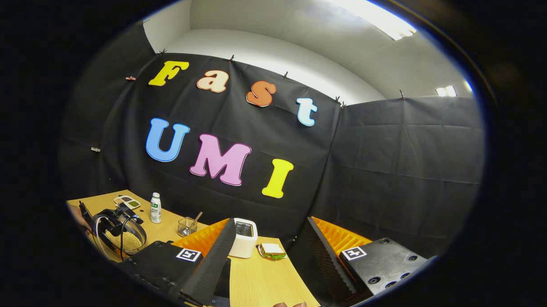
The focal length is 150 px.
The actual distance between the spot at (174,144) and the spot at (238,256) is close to 0.89 metres.
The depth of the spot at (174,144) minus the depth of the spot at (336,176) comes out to -0.18 metres.
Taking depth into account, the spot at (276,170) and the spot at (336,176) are 0.48 metres apart.
